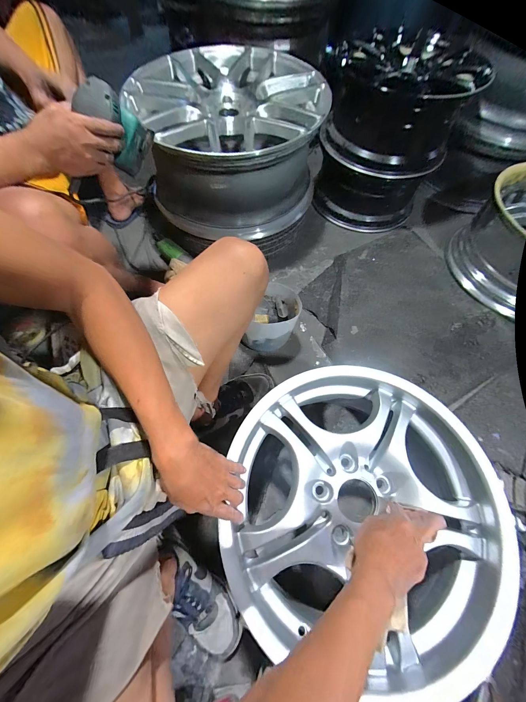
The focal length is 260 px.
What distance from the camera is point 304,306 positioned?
2.801 feet

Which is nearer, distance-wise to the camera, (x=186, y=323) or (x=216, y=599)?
(x=186, y=323)

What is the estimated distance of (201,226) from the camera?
2.598 feet

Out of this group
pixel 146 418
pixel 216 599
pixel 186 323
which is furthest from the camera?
pixel 216 599

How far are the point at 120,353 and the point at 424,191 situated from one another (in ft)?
4.47

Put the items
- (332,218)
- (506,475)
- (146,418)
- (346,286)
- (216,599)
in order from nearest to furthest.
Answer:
(146,418) → (216,599) → (506,475) → (346,286) → (332,218)

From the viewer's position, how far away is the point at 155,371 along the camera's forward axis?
1.071 feet

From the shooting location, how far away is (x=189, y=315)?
1.243 feet

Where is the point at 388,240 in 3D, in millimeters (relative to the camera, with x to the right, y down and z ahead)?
(489, -434, 1023)

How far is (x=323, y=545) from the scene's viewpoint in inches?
16.49

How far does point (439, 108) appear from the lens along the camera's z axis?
71.5 centimetres

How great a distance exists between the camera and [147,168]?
2.729 ft

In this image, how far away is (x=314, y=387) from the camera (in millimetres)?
526

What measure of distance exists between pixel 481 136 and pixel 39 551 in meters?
1.53

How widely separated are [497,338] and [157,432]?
38.55 inches

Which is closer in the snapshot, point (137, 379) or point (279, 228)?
point (137, 379)

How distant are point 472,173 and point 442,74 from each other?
0.42 m

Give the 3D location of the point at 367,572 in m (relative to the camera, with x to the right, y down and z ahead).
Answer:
(0.124, 0.263, 0.311)

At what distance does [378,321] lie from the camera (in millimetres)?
841

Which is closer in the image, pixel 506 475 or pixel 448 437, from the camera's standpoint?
pixel 448 437

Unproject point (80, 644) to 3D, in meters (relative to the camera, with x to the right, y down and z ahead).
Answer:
(-0.198, 0.319, 0.284)

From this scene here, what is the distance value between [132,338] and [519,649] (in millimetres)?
932

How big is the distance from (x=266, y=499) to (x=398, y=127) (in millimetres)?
1092
